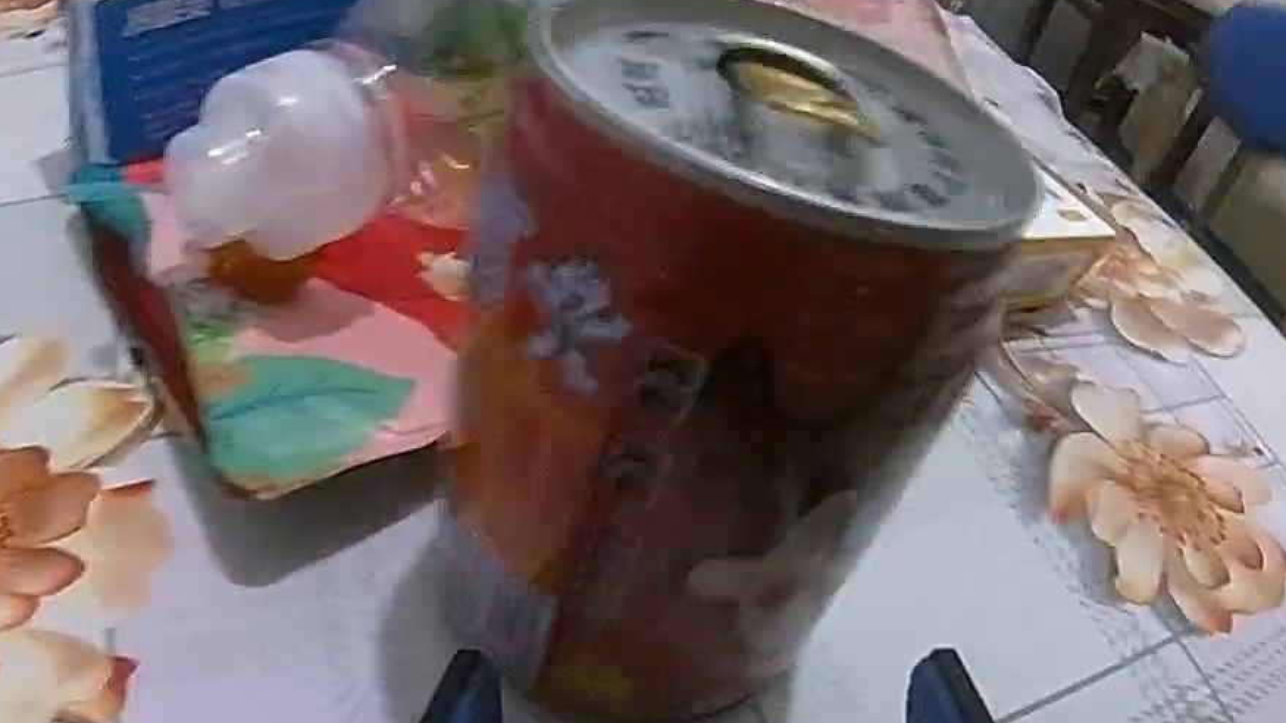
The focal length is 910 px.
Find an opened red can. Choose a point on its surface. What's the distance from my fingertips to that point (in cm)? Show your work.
Where the fingertips would meet: at (690, 690), depth ≈ 13.1 cm
Opened red can: at (723, 350), depth ≈ 8.7 cm
Ahead = object depth - fingertip depth = 8.7 - 13.1 = -4.4 cm
Right of the fingertips ≈ 0.3 cm
Down from the fingertips ≈ -4.5 cm
Total distance = √(ahead² + right² + down²) = √((-4.4)² + 0.3² + (-4.5)²) = 6.3 cm
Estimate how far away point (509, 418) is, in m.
0.10
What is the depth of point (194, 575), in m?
0.14
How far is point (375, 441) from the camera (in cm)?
14.8
